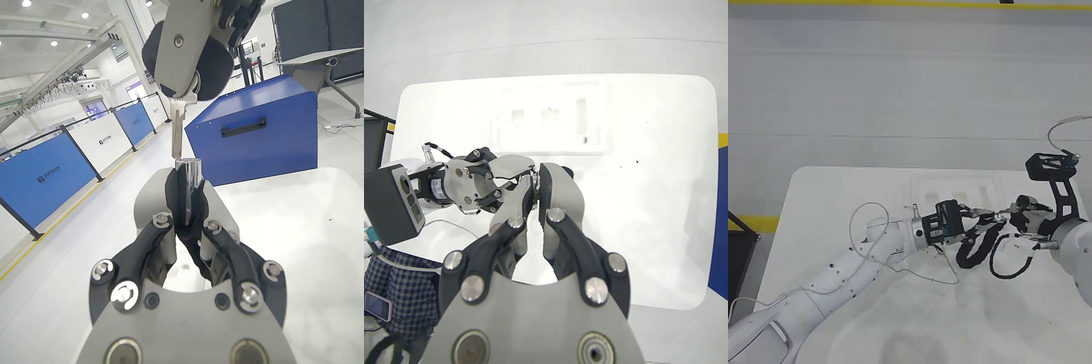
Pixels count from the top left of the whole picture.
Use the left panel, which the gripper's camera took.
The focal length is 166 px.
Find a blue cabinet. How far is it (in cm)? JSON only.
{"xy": [254, 130], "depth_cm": 52.5}
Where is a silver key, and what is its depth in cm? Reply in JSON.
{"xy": [175, 128], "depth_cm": 12.1}
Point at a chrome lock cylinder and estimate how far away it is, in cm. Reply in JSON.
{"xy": [189, 179], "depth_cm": 12.2}
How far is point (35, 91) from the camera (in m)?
4.643
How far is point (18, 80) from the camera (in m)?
4.465
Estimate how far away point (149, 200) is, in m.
0.106
